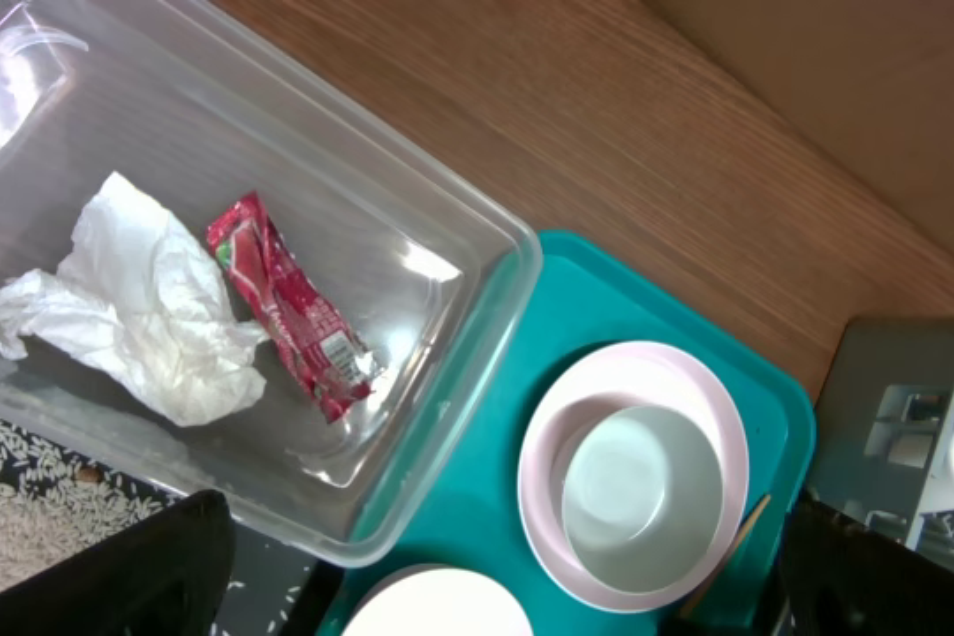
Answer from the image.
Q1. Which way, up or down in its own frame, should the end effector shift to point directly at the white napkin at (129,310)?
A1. down

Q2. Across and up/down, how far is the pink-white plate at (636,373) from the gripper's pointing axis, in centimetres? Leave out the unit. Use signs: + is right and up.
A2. (+9.0, -14.5)

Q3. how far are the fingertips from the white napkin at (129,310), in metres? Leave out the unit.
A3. 0.271

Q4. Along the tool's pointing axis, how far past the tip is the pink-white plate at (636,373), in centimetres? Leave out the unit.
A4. 28.6

